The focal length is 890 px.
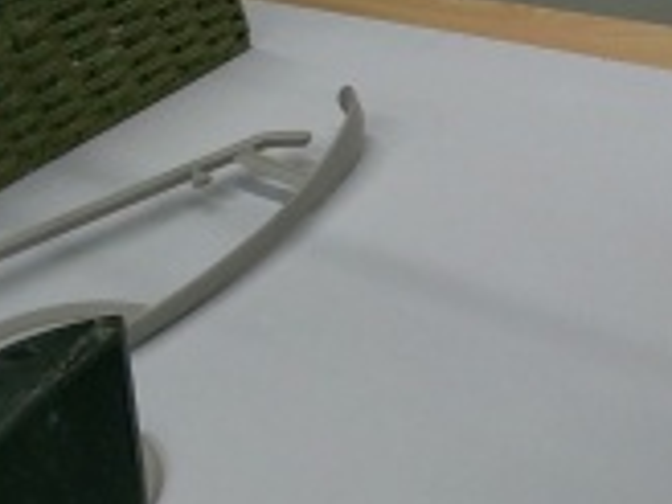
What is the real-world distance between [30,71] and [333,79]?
0.538ft

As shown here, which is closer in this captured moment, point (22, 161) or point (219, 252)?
point (219, 252)

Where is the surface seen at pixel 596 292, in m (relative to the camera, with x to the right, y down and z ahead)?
(0.102, 0.016, 0.337)

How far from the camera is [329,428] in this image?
313 mm

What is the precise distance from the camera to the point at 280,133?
0.47m

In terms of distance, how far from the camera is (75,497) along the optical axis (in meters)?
0.08

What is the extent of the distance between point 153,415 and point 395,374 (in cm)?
9.0

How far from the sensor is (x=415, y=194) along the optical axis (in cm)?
42.2

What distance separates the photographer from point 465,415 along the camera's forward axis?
0.30 metres

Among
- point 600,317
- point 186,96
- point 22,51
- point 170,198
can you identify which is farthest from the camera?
point 186,96

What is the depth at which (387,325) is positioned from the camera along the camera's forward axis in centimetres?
35.1

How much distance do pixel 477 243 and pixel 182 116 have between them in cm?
23.3

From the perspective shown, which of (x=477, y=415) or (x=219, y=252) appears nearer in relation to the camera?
(x=477, y=415)

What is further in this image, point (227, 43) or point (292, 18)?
point (292, 18)

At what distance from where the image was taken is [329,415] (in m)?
0.32

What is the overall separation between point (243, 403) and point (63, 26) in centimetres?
27.8

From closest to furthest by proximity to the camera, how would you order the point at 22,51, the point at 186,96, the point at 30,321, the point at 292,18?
1. the point at 30,321
2. the point at 22,51
3. the point at 186,96
4. the point at 292,18

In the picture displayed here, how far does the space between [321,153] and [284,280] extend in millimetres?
106

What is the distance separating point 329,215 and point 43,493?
34.7 cm

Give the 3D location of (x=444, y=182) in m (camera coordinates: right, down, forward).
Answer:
(0.053, -0.033, 0.426)

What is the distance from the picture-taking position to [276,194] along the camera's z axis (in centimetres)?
45.0

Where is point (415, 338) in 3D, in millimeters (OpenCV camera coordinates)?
(31, 33, 341)

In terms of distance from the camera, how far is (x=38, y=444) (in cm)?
7.9
